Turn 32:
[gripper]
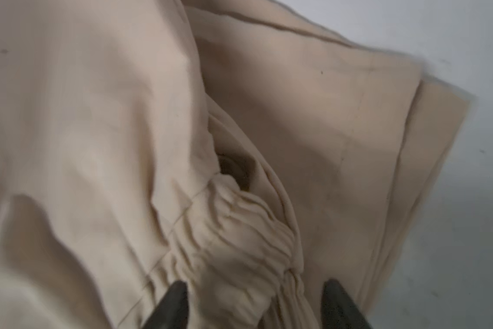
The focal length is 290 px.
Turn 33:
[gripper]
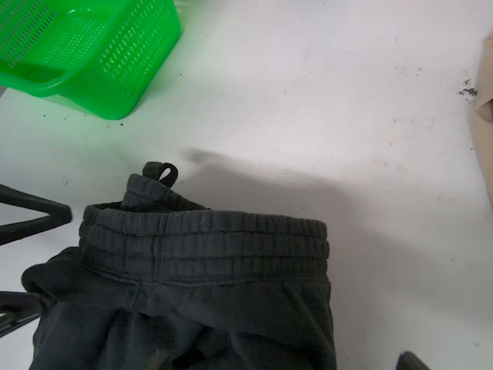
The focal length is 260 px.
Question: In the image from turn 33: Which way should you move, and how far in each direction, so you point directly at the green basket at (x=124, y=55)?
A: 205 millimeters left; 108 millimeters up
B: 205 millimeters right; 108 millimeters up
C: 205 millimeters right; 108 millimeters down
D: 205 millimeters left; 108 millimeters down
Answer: A: 205 millimeters left; 108 millimeters up

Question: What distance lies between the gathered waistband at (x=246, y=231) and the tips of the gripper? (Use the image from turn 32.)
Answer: 18 millimeters

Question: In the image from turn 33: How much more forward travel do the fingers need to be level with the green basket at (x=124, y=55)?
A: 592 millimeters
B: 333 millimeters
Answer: B: 333 millimeters

